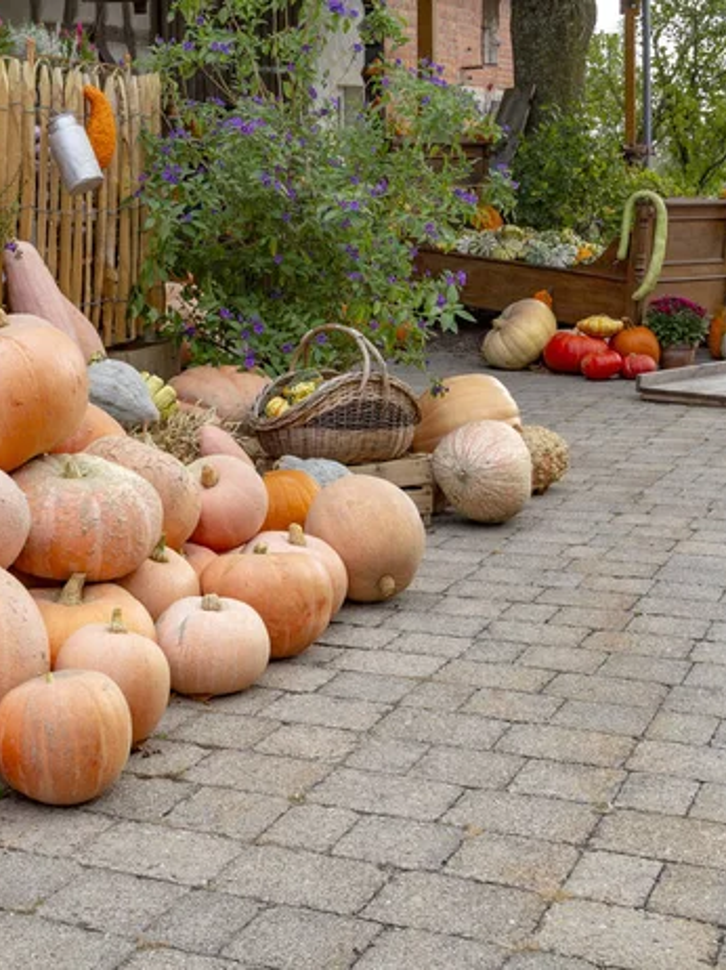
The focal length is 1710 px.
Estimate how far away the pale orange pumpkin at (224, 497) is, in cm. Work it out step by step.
Opposite edges: (225, 454), (225, 551)
Physical size ≈ 31.3 cm
Size in pixels = 551 - 454 = 97 px
Depth = focal length * physical size / size in pixels = 1710 * 31.3 / 97 = 551.8 cm
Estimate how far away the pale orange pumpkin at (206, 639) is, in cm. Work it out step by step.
Opposite edges: (157, 642), (270, 642)
Physical size ≈ 30.4 cm
Size in pixels = 270 - 157 = 113 px
Depth = focal length * physical size / size in pixels = 1710 * 30.4 / 113 = 460.0 cm
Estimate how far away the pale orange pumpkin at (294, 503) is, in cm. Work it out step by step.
Opposite edges: (284, 469), (284, 530)
Physical size ≈ 21.4 cm
Size in pixels = 530 - 469 = 61 px
Depth = focal length * physical size / size in pixels = 1710 * 21.4 / 61 = 599.9 cm
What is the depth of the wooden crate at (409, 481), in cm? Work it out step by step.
Opposite edges: (351, 466), (431, 524)
Physical size ≈ 40.0 cm
Size in pixels = sqrt((431 - 351)^2 + (524 - 466)^2) = 99 px
Depth = focal length * physical size / size in pixels = 1710 * 40.0 / 99 = 690.9 cm
